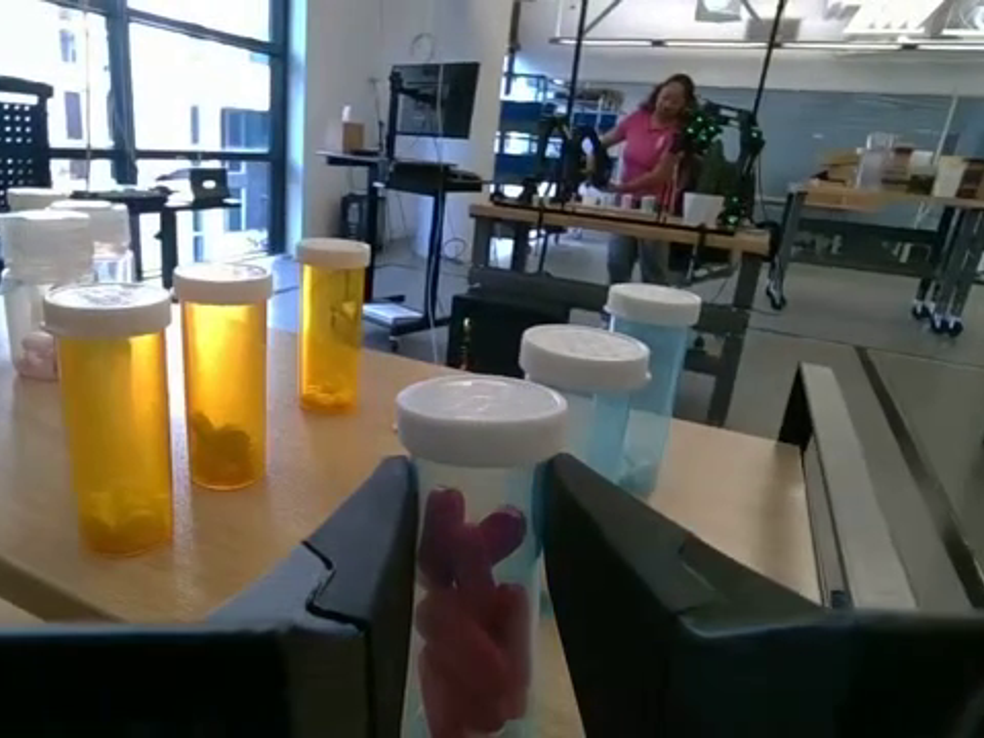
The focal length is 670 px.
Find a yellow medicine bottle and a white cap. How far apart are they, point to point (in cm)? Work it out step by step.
Yellow medicine bottle: at (107, 318), depth ≈ 13.6 cm
White cap: at (476, 421), depth ≈ 9.3 cm
Offset across the image ≈ 7.4 cm
Depth offset = 13.6 − 9.3 = 4.3 cm
Distance = √(offset across the image² + depth offset²) = √(7.4² + 4.3²) = 8.6 cm
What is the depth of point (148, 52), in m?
3.90
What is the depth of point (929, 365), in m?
4.06
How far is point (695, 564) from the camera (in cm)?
6.9
